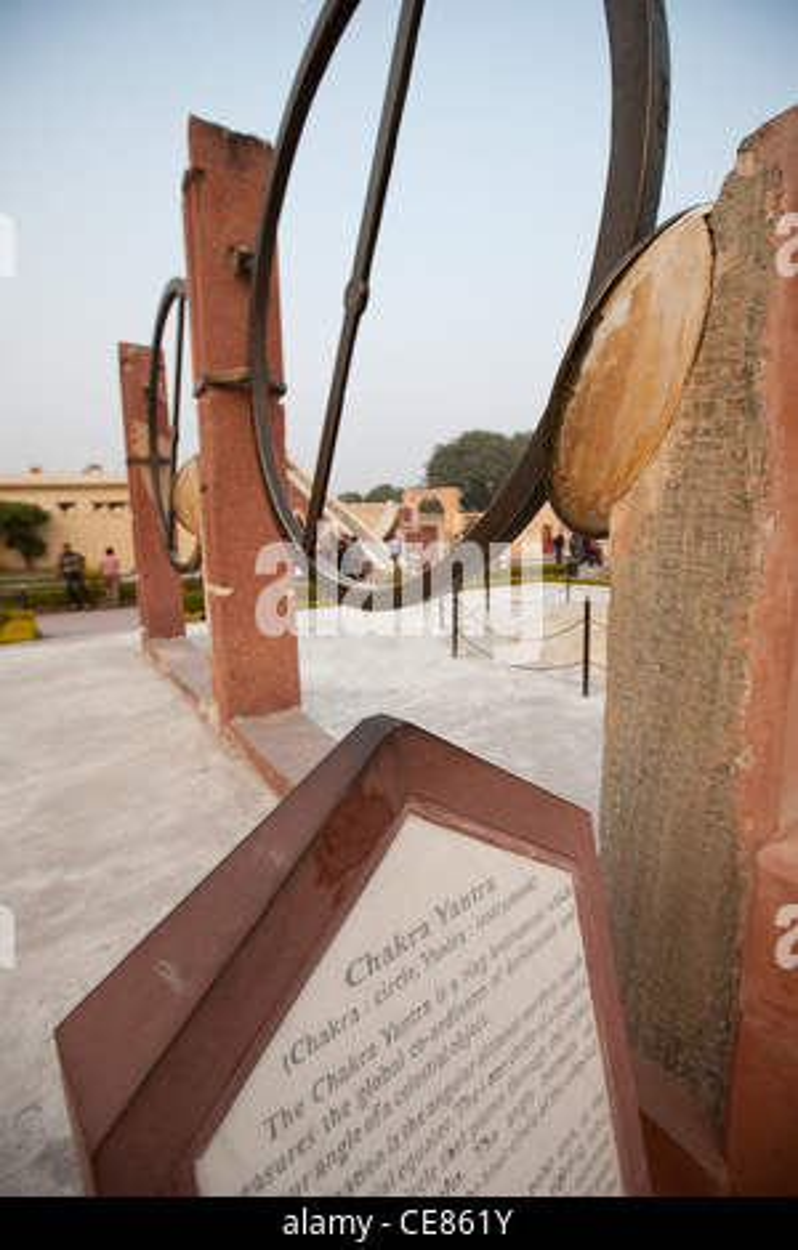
**depth from camera for the brass disc at pixel (629, 373)
A) 1.55 meters B) 0.65 meters C) 1.00 meters D) 2.39 meters**
A

**How far back from the lens is the metal rod at pixel (586, 650)?
A) 2.73 meters B) 4.89 meters**
B

**I'm wondering how far the point at (464, 900) is from the brass disc at pixel (629, 373).
A) 1.07 meters B) 0.62 meters**
A

**From where this photo was taken, how far away is the red sandstone pillar at pixel (232, 426)?
A) 2.64 meters B) 3.97 meters**
B

**I'd like the distance from the camera to the point at (666, 288).
A) 2.19 meters B) 1.49 meters C) 1.02 meters**
B

